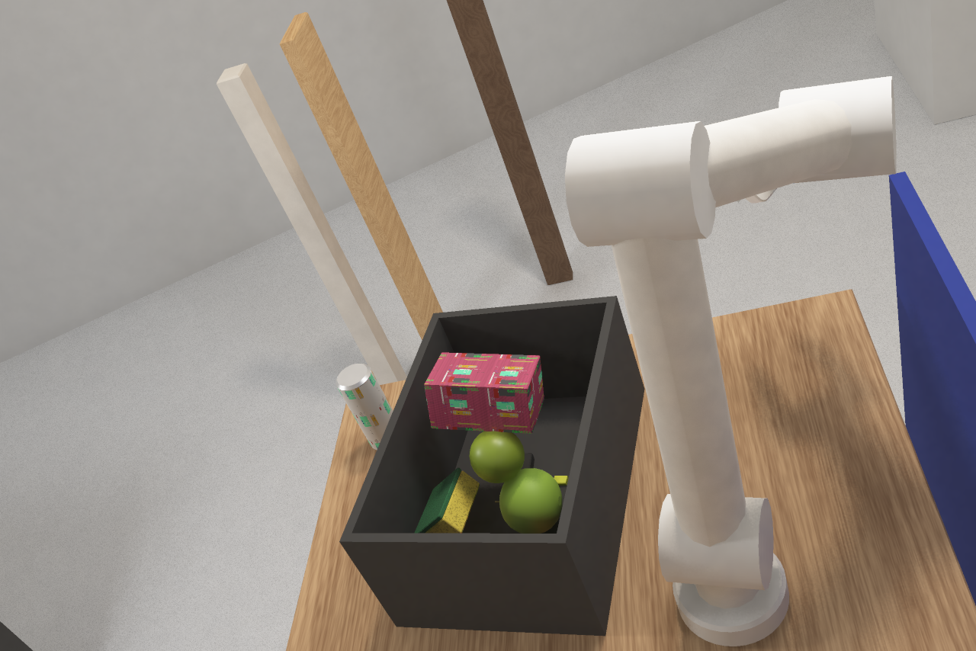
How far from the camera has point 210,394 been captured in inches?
125.29

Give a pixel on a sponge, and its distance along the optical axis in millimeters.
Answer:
[449,505], 1141 millimeters

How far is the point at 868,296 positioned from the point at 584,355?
1567mm

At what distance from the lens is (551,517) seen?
44.57 inches

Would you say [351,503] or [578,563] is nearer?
[578,563]

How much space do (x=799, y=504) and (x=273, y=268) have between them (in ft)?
9.525

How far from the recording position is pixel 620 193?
0.717m

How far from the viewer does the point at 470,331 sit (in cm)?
129.5

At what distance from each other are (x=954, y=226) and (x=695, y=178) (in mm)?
2267

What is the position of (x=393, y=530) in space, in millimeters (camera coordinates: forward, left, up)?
(1125, 113, -244)

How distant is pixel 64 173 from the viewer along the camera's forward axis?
3506mm

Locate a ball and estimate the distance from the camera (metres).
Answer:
[496, 456], 1.112 metres

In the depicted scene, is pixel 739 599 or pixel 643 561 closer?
pixel 739 599

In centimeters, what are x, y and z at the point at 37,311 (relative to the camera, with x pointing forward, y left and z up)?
(375.4, 179.0, 5.6)

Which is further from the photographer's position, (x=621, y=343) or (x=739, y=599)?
(x=621, y=343)

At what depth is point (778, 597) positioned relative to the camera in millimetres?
970

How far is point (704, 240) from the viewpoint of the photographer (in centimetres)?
296.5

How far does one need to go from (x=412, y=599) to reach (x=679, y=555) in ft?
1.065

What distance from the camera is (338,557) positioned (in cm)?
125.0
